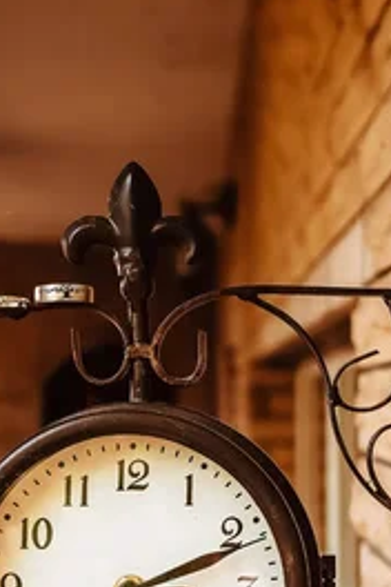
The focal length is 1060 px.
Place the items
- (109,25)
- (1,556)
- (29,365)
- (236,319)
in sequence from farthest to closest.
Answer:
(236,319) → (109,25) → (29,365) → (1,556)

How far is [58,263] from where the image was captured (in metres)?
1.09

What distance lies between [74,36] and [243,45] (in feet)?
1.93

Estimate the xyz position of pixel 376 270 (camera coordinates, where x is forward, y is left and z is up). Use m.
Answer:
(1.43, -0.24, 0.03)

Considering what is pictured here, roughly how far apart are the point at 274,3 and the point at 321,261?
3.08 ft

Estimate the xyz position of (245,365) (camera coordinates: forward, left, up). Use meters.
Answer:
(4.02, -0.19, -0.27)

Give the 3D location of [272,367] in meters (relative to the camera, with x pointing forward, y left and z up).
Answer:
(3.83, -0.28, -0.27)

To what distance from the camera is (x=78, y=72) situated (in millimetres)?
4035

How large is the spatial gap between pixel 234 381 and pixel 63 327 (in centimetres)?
392

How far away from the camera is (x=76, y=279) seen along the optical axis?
109cm

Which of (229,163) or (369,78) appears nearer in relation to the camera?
(369,78)

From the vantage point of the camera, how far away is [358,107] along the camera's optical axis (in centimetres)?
155

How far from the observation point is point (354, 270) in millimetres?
1581

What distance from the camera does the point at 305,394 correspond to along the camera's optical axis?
11.4ft

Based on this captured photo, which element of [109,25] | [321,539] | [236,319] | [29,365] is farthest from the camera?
[236,319]

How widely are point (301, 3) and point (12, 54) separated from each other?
194 centimetres

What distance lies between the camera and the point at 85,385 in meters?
1.13

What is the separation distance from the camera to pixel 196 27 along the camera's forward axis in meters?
3.67

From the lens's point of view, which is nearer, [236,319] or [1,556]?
[1,556]

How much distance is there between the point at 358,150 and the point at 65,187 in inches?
131

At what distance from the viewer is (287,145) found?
2.52m

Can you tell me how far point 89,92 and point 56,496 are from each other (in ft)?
11.5

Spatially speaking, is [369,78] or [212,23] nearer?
[369,78]
